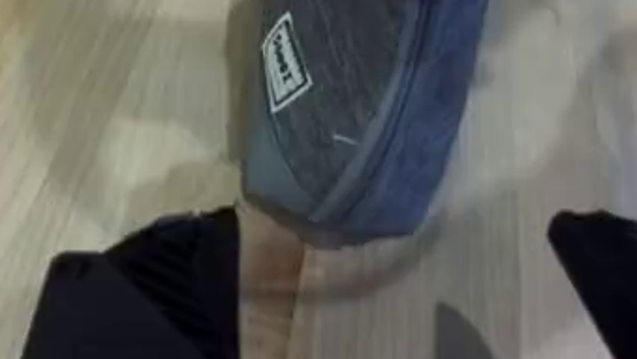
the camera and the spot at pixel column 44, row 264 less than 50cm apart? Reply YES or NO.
YES
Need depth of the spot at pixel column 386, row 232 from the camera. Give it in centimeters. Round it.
27
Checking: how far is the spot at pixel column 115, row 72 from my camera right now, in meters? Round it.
0.29
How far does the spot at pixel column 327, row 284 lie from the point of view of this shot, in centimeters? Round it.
27
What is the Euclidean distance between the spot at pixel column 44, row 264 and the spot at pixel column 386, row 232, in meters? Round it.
0.13
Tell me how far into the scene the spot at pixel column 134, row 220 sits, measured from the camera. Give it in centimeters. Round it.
26
